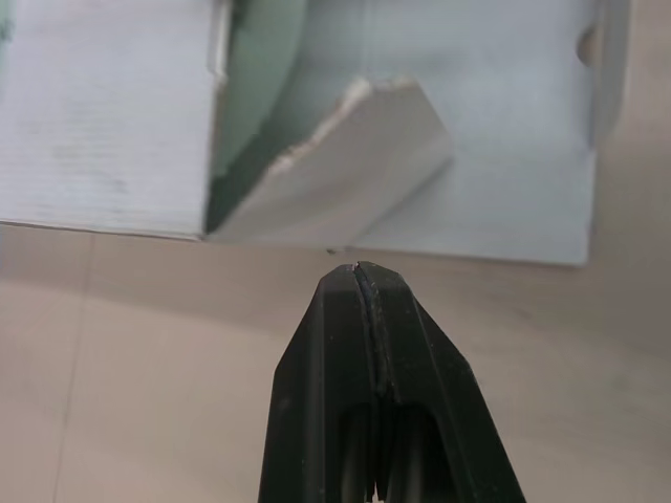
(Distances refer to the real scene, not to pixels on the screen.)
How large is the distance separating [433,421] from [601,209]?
121mm

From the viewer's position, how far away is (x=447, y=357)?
65mm

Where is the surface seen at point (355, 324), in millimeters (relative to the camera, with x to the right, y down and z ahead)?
(2, 12, 69)

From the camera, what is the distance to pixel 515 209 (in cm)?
14.7

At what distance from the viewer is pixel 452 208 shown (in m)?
0.154

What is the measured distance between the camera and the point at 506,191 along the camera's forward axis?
0.486 ft

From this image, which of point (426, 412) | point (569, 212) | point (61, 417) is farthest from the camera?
point (61, 417)

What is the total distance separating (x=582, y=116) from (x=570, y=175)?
0.79 inches

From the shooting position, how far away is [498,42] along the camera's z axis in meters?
0.151

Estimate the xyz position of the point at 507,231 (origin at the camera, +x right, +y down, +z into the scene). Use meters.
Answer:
(0.059, -0.007, 0.148)

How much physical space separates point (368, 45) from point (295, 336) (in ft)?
0.461

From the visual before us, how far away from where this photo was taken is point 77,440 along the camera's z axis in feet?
0.892

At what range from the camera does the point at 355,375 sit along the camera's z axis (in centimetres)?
6.1

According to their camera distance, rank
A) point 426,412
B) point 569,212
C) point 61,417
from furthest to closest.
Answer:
point 61,417, point 569,212, point 426,412

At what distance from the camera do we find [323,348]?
64 mm

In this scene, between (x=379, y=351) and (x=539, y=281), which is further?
(x=539, y=281)

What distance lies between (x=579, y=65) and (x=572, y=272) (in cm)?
7.1

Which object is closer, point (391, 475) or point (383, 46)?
point (391, 475)

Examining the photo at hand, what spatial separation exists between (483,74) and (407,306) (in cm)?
11.7

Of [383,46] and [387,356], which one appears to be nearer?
[387,356]

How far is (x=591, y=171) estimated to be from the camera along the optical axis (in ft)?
0.454

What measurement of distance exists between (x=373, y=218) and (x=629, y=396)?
10.4 centimetres

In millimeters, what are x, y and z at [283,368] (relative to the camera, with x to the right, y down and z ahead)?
(-9, 19, 67)
